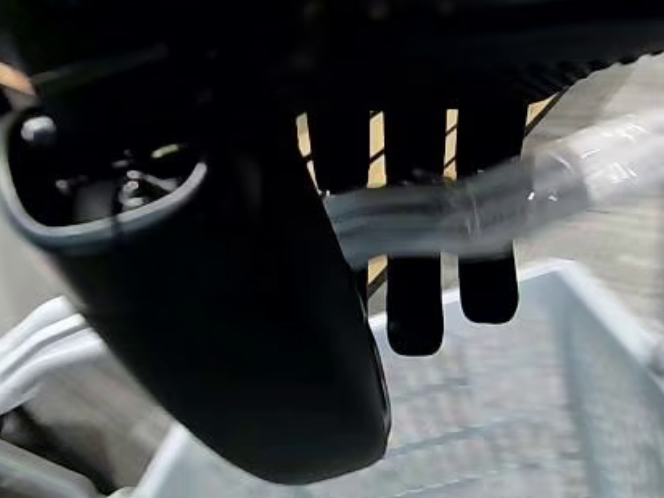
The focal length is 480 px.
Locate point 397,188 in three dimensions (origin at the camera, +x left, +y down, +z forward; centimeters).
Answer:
(-1.3, -1.2, 9.6)

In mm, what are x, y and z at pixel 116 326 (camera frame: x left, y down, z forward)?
(25, 9, 61)

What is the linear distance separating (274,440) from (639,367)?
20.8 cm

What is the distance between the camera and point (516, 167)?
0.327 ft

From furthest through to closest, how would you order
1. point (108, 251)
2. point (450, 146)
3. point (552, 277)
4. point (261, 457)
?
point (552, 277), point (450, 146), point (261, 457), point (108, 251)

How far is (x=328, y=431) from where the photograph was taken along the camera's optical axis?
0.250 feet

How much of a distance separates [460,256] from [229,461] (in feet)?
0.204

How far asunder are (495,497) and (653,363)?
0.199 metres

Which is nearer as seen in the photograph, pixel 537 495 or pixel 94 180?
pixel 94 180

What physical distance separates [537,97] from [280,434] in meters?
0.066

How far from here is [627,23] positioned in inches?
2.31

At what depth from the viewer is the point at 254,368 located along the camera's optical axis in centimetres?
6.7

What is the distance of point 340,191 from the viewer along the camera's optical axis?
0.331ft

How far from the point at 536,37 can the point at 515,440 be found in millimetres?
338

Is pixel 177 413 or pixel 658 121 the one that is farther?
pixel 658 121

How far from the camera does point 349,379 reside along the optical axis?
0.074m

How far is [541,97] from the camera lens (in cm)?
7.5

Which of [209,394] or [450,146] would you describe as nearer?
[209,394]

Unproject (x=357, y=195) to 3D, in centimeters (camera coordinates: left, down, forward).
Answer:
(-0.5, -1.0, 9.4)

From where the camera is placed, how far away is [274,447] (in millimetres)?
76

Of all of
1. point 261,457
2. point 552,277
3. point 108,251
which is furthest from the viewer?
point 552,277

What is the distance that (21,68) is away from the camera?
0.062 m
